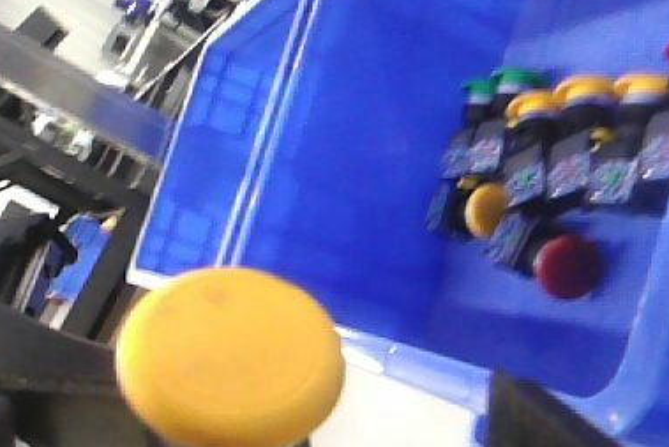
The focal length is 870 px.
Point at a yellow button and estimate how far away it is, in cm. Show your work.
Location: (230, 354)
Edges: (117, 360), (341, 360)
Span in pixels = 341 − 117 = 224 px
Real span ≈ 3.7 cm
Depth = focal length × real span ÷ span in pixels = 870 × 3.7 ÷ 224 = 14.4 cm
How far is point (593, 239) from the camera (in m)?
0.524
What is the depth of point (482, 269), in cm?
62.1
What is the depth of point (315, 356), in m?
0.143
